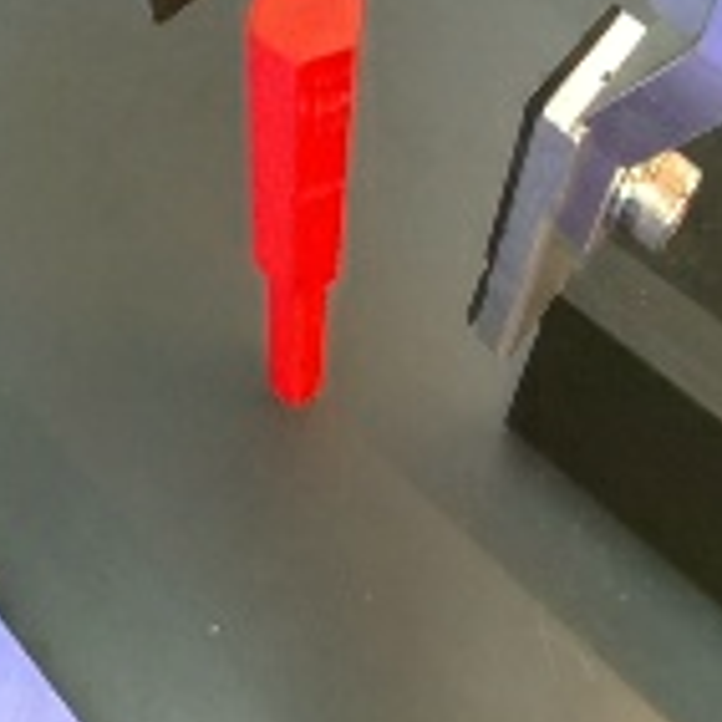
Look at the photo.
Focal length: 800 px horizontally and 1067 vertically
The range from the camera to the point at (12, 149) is 25.0 cm.
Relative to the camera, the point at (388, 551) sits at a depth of 20.9 cm.
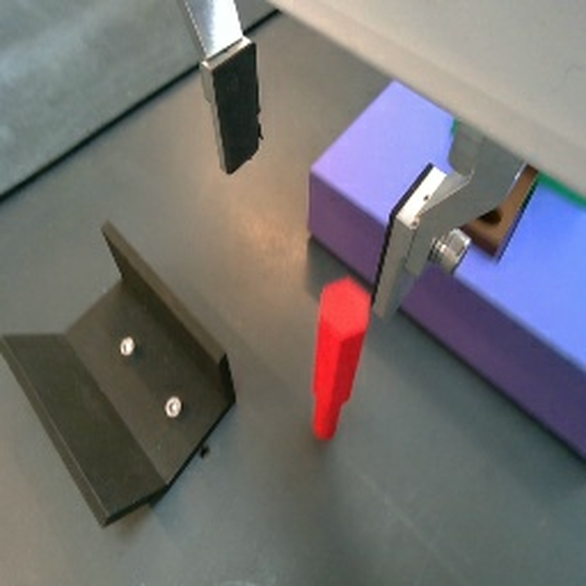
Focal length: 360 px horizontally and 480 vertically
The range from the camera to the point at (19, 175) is 33.0 cm.
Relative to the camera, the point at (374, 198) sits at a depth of 24.6 cm.
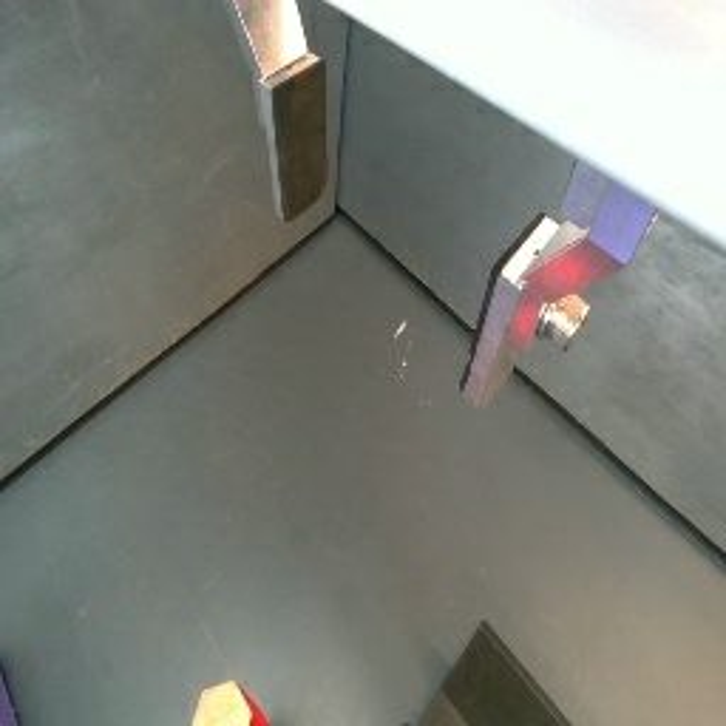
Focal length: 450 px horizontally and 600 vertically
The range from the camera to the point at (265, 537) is 29.2 cm.
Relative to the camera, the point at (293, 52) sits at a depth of 12.3 cm.
